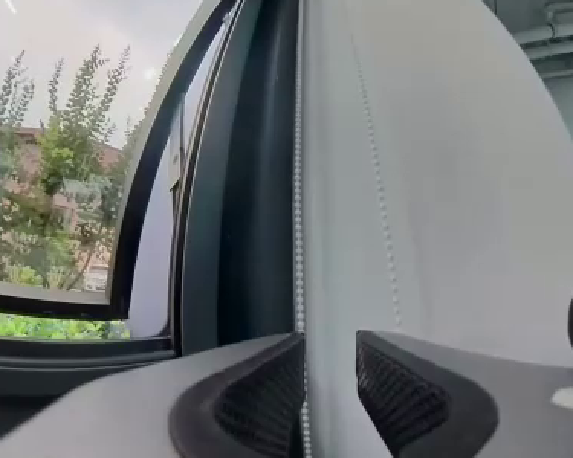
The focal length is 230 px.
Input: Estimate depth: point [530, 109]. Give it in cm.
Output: 9.1 centimetres or so.
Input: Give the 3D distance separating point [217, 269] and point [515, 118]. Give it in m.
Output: They're about 0.253 metres apart.
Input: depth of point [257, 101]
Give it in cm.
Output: It's 23.0 centimetres away.
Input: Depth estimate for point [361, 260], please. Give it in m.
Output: Maybe 0.166 metres.
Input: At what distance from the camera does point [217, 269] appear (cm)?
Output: About 19.0 centimetres.
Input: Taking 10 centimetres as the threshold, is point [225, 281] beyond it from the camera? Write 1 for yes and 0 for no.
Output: 1
